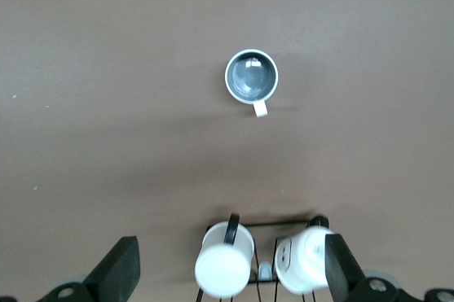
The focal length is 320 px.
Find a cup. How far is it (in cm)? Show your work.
Position in the image: (222, 266)
Edges: (213, 297), (238, 220)
Span in the image = sqrt((238 - 213)**2 + (297 - 220)**2) = 81 px
True span ~ 12.2 cm
Depth = focal length * true span / span in the image = 320 * 12.2 / 81 = 48.2 cm
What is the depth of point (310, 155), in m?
0.605
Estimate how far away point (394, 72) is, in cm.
57.2
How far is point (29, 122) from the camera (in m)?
0.603
